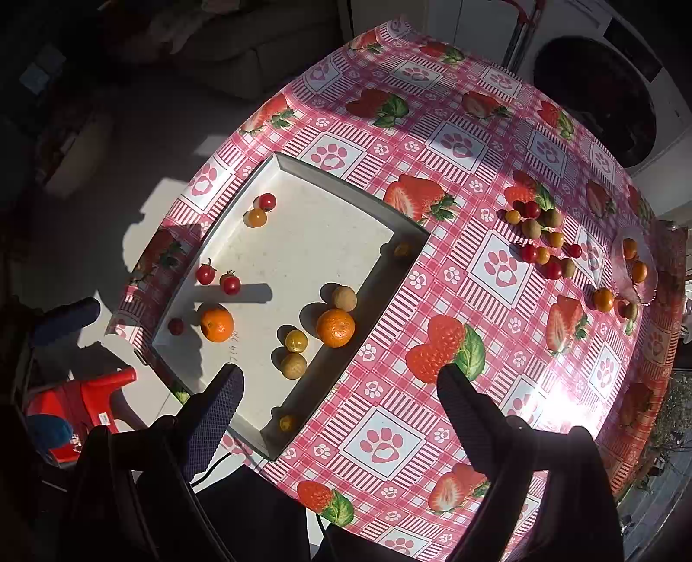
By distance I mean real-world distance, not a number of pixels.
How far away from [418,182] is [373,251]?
0.111m

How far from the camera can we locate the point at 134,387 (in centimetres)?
90.9

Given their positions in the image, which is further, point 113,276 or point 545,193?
point 113,276

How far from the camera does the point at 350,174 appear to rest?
1.024ft

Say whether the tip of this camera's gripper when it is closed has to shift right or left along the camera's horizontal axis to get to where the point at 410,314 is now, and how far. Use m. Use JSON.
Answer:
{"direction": "right", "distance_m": 0.076}

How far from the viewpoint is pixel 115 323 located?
282 millimetres

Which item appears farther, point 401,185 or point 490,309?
point 401,185

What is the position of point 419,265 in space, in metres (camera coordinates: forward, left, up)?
(0.286, -0.089, 0.033)

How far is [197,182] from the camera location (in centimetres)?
28.7

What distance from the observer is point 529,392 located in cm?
24.9

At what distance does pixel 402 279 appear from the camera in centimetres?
25.8

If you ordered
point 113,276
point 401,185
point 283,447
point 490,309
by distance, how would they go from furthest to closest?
1. point 113,276
2. point 401,185
3. point 490,309
4. point 283,447

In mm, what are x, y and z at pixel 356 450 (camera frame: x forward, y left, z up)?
(265, -19, -177)

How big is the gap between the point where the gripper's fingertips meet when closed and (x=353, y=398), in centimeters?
16.6

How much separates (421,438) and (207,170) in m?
0.420

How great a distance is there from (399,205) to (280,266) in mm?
158

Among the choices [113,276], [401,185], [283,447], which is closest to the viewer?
[283,447]

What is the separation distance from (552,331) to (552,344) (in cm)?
1.7

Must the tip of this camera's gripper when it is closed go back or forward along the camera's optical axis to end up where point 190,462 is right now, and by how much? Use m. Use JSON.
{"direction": "back", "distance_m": 0.067}

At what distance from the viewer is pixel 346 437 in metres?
0.269

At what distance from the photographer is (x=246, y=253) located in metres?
0.307

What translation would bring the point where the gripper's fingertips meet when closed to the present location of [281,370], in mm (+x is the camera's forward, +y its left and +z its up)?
(135, 61, -42)

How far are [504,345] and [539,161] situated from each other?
0.960ft

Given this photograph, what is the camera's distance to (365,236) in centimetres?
29.6

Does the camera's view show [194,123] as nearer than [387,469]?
No

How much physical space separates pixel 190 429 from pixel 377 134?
0.377 m

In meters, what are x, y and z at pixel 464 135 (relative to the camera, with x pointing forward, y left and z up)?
(0.303, -0.181, 0.229)
